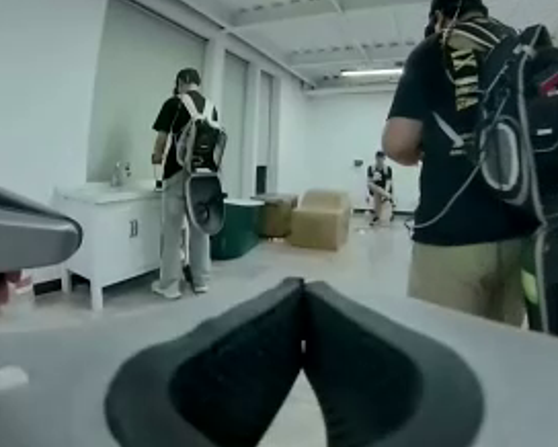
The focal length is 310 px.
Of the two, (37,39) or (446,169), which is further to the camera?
(37,39)

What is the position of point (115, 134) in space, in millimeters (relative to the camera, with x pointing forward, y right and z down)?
(2638, -1529, -750)

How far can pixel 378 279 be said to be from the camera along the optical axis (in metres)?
2.971

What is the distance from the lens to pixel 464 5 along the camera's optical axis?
717mm

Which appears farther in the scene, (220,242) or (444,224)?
(220,242)

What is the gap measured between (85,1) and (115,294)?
7.813 feet

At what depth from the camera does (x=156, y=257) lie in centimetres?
261.0

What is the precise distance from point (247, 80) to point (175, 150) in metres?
2.704

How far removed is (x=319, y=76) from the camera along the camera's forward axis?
5094 mm

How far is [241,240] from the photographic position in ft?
11.697

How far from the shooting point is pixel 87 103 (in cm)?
219.5

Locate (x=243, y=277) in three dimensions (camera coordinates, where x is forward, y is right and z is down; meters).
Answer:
(3.022, -0.335, 0.515)

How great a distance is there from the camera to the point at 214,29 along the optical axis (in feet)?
11.060

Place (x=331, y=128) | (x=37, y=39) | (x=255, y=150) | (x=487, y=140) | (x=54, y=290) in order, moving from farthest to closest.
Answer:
1. (x=331, y=128)
2. (x=255, y=150)
3. (x=54, y=290)
4. (x=37, y=39)
5. (x=487, y=140)

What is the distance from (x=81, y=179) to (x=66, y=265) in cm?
68.0

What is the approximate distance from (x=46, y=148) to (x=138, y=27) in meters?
1.530

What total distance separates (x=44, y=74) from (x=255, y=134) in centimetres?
316.3

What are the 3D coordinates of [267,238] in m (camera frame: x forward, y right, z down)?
(4.373, -0.154, 0.215)

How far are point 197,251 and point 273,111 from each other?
10.714ft

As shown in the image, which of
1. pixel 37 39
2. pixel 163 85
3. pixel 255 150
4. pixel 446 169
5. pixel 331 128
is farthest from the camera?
pixel 331 128

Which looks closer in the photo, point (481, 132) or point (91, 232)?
point (481, 132)

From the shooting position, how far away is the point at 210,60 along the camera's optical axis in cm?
351.2

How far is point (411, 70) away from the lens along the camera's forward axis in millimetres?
721
